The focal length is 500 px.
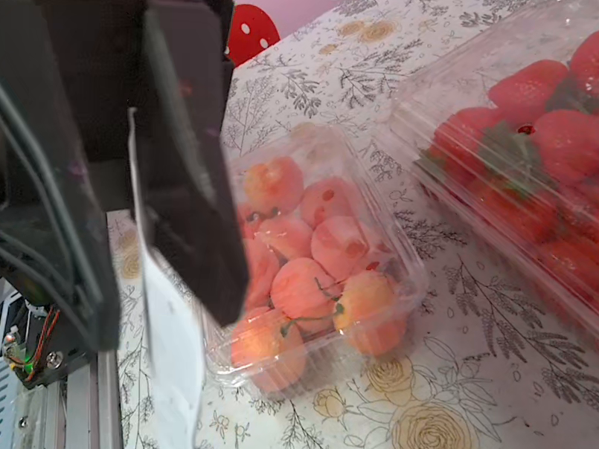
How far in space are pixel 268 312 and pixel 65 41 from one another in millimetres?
219

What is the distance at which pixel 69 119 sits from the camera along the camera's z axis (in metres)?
0.108

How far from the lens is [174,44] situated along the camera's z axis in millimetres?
122

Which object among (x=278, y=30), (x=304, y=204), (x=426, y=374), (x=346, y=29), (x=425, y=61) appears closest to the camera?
(x=426, y=374)

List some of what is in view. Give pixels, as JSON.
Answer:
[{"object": "white sticker sheet", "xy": [174, 378]}]

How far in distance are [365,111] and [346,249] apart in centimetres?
21.6

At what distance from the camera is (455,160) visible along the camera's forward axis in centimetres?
31.8

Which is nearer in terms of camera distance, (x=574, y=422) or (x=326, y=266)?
(x=574, y=422)

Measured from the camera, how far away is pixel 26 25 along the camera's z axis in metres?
0.110

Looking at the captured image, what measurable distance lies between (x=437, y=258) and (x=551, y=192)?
91mm

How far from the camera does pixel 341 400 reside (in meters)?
0.316

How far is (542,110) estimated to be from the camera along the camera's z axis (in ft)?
1.080

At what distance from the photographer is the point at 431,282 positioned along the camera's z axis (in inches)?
13.85

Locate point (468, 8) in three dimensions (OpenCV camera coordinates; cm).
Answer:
(16.4, -20.8, 55.7)

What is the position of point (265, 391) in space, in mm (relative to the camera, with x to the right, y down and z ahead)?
(-23, 91, 301)

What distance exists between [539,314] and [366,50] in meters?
0.348

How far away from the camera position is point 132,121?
0.138 meters

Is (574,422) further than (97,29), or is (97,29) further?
(574,422)
